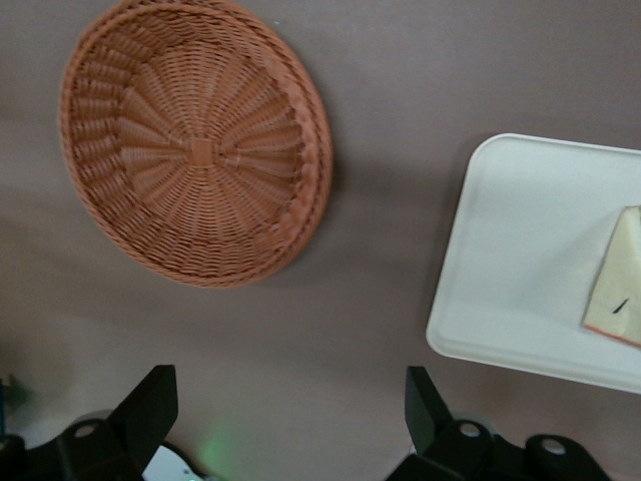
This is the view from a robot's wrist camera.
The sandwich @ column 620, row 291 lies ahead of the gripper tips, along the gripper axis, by 23.7 centimeters.
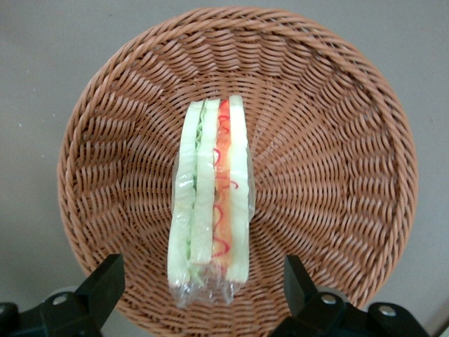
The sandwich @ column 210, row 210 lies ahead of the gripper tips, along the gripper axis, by 0.6 centimeters.
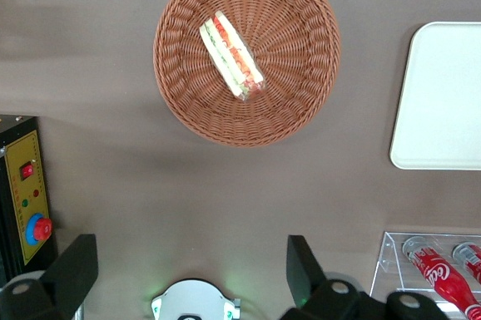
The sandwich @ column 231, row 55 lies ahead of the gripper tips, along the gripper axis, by 32.5 centimeters.
